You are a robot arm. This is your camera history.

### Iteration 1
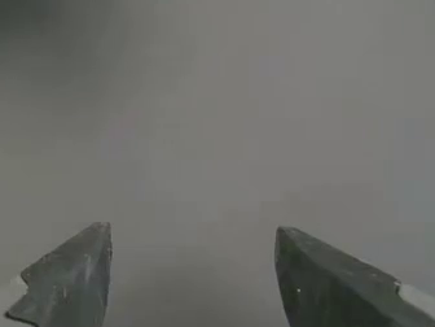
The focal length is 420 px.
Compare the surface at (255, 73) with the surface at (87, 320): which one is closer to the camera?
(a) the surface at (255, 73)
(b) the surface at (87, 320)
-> b
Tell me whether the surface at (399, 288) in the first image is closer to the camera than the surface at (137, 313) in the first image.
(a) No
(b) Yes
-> b

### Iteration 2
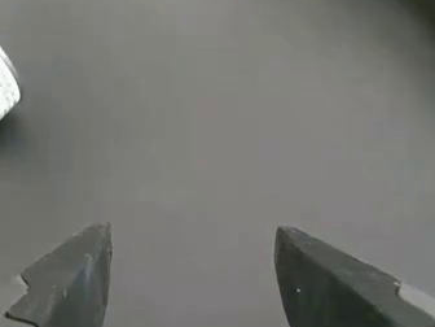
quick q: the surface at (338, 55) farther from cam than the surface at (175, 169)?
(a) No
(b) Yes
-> b
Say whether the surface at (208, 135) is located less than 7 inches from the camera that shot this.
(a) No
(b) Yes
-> a
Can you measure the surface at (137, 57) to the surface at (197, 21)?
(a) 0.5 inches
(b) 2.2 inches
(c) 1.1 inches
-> b
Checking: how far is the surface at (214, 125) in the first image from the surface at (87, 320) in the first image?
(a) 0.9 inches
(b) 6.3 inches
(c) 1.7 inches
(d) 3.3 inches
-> b
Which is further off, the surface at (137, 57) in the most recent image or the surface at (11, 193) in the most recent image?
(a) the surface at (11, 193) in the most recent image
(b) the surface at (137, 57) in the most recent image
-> b

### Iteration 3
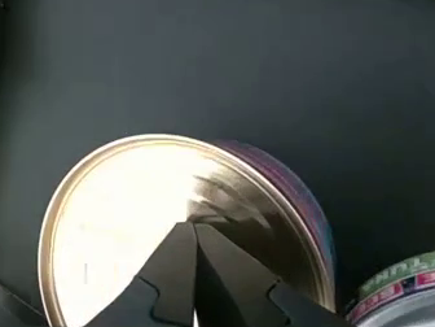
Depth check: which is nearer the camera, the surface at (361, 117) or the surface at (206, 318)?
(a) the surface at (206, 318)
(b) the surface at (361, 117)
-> a
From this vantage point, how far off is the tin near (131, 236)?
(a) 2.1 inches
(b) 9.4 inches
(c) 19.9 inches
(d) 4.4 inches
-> d
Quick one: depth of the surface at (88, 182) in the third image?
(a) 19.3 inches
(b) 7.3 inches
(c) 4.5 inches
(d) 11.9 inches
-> c
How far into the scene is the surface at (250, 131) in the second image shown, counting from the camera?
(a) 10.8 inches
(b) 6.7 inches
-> a

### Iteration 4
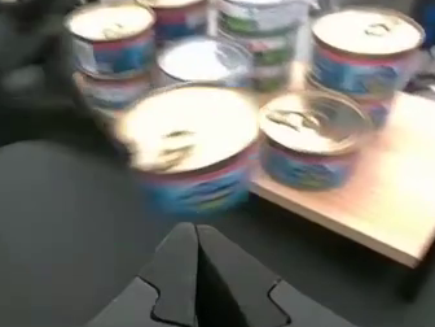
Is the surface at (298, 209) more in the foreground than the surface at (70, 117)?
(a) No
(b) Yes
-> a
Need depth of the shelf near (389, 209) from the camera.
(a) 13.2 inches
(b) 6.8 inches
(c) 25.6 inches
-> a
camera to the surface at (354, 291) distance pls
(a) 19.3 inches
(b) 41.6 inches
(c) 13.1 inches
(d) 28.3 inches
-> c
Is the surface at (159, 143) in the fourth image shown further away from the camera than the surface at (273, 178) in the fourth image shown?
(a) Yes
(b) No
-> b
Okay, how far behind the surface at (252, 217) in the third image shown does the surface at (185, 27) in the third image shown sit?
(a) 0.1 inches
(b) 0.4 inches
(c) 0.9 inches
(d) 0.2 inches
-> c
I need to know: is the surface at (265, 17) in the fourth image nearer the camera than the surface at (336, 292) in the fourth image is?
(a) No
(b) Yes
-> a
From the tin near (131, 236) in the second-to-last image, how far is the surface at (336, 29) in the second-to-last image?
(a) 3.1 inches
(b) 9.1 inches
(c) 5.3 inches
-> a
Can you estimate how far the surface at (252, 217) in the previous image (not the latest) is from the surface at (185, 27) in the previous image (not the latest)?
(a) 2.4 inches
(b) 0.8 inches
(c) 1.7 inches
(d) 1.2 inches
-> a
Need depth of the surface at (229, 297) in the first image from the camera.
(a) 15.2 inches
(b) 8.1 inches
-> b
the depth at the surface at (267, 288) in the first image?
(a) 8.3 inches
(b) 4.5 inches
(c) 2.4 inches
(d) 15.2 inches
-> a
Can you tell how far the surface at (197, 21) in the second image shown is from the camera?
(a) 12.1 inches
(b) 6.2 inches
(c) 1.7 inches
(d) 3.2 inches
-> a
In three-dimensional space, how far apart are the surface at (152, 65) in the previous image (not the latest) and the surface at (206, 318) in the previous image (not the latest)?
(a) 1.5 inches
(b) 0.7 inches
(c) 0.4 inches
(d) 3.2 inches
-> d
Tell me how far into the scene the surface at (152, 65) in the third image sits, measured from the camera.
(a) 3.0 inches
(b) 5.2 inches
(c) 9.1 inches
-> b
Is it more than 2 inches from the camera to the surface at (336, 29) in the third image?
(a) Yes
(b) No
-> a
